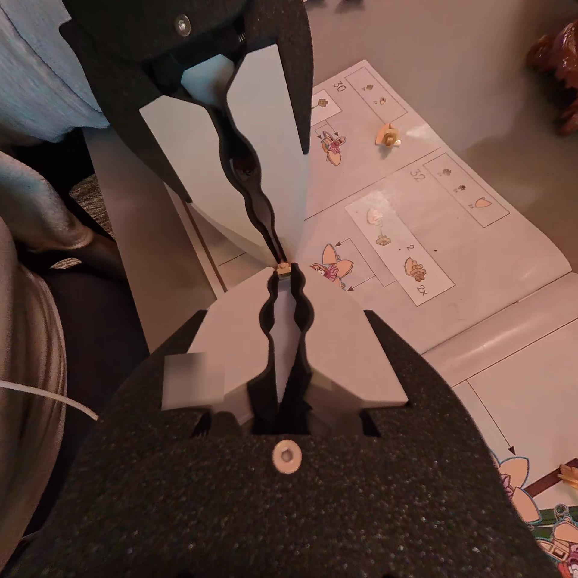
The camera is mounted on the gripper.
<question>what's the real distance the point at [286, 135] to the point at [338, 65]</question>
<answer>roughly 5.5 inches</answer>
<question>checking depth order, the point at [286, 135] or the point at [378, 112] nearer the camera?</question>
<answer>the point at [286, 135]</answer>
<question>Could you check if the point at [338, 65] is closer to the camera than 3 inches? (yes/no)</question>
<answer>no</answer>
<question>Does the point at [477, 259] or the point at [37, 421] sit farther from the camera?</question>
<answer>the point at [37, 421]</answer>
